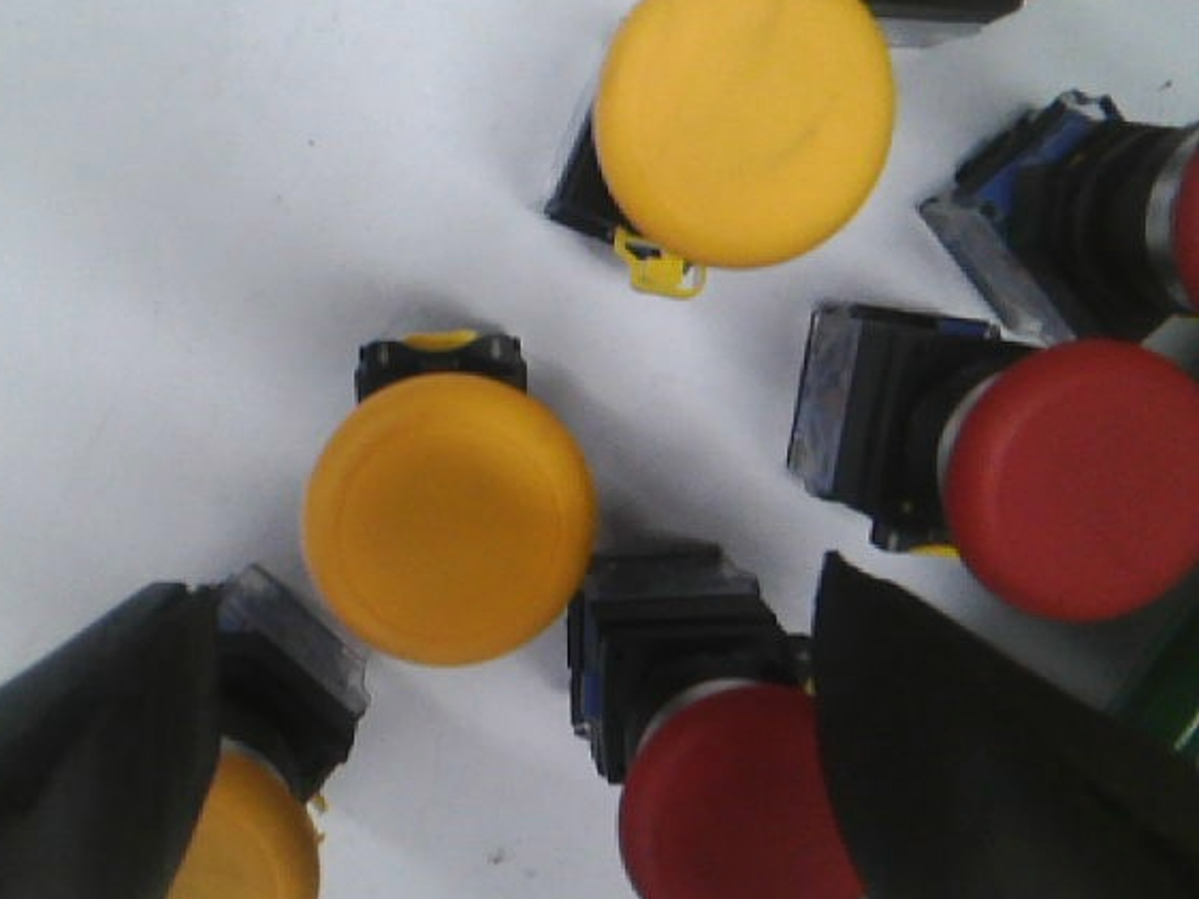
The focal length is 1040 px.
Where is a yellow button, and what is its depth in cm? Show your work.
Location: (745, 101)
Edges: (596, 108), (892, 108)
Size in pixels = 892 - 596 = 296 px
Physical size ≈ 3.7 cm
Depth = focal length * physical size / size in pixels = 1040 * 3.7 / 296 = 13.0 cm
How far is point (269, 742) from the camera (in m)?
0.165
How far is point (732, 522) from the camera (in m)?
0.218
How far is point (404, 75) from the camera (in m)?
0.198
